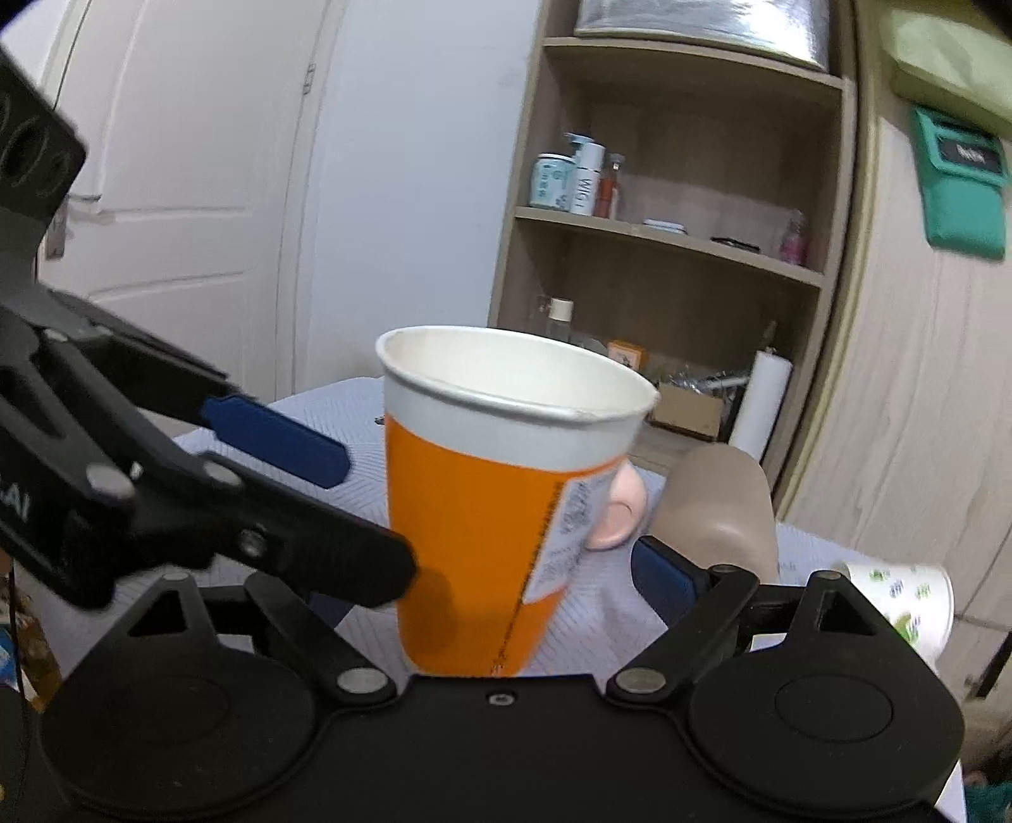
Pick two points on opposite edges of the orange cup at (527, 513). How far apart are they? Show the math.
Real size ≈ 11.7 cm
Endpoints: (514, 332), (538, 643)
Apparent size = sqrt((538 - 514)^2 + (643 - 332)^2) = 312 px
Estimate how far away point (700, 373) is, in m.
0.841
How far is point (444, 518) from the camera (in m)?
0.131
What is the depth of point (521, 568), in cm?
13.5
